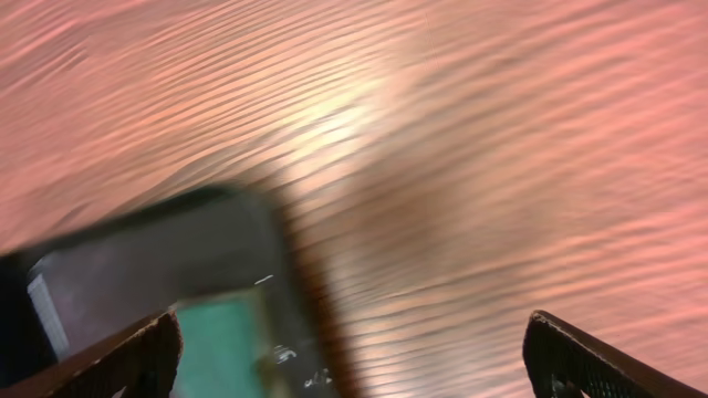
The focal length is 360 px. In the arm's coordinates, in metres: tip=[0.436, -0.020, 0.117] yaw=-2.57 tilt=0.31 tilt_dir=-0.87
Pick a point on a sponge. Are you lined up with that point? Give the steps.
Sponge: at (221, 343)
Where the gripper would land: (360, 230)
Error right in the image ≈ -0.089 m
Error up in the image ≈ -0.075 m
Image right, in the arm's axes = (cos(yaw), sin(yaw)) = (cos(-2.57), sin(-2.57)) = (-0.841, -0.541)
Image up, in the arm's axes = (-sin(yaw), cos(yaw)) = (0.541, -0.841)
Move = error right × image right + error up × image up = -0.089 × (-0.841, -0.541) + (-0.075) × (0.541, -0.841) = (0.034, 0.111) m
Goal = tip + move = (0.436, -0.020) + (0.034, 0.111) = (0.470, 0.091) m
Distance to move = √(0.034² + 0.111²) = 0.116 m
Lined up (within 0.02 m)? 0.116 ≥ 0.02, so no
